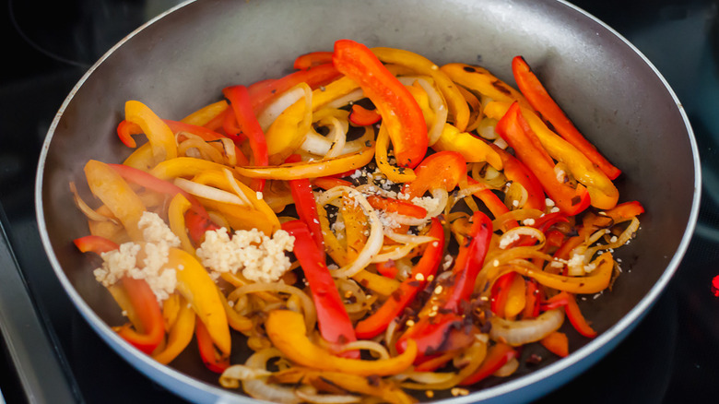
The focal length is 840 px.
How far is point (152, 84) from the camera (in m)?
0.436
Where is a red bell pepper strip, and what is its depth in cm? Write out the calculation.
Position in the image: (322, 288)
Opposite edges: (294, 220), (349, 356)
Size in the image = sqrt((349 - 294)^2 + (356 - 220)^2) = 147 px
True size ≈ 6.2 cm
Distance from the camera = focal length * true size / size in the image = 840 * 6.2 / 147 = 35.4 cm
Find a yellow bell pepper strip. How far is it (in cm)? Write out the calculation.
Position in the image: (322, 358)
Opposite edges: (265, 328), (406, 369)
Size in the image = sqrt((406 - 265)^2 + (369 - 328)^2) = 147 px
True size ≈ 5.9 cm
Distance from the camera = focal length * true size / size in the image = 840 * 5.9 / 147 = 33.7 cm
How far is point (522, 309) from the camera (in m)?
0.361
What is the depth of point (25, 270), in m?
0.372
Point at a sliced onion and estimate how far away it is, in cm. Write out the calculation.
Position in the image: (279, 290)
Opposite edges: (235, 289), (314, 308)
Size in the image = sqrt((314 - 235)^2 + (308 - 289)^2) = 81 px
True size ≈ 3.5 cm
Distance from the camera = focal length * true size / size in the image = 840 * 3.5 / 81 = 36.3 cm
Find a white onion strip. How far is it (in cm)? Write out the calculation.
Position in the image: (373, 231)
Opposite edges: (348, 186), (364, 267)
Size in the image = sqrt((364 - 348)^2 + (267 - 186)^2) = 83 px
True size ≈ 3.7 cm
Distance from the camera = focal length * true size / size in the image = 840 * 3.7 / 83 = 37.4 cm
